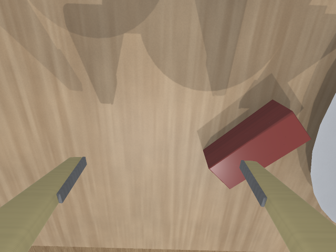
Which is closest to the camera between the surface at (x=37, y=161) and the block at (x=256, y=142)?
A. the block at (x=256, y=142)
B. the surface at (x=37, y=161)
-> A. the block at (x=256, y=142)
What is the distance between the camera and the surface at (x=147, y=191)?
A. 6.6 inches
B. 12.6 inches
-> A. 6.6 inches
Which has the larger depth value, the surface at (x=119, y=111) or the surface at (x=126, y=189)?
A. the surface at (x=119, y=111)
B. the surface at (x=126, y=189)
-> B. the surface at (x=126, y=189)
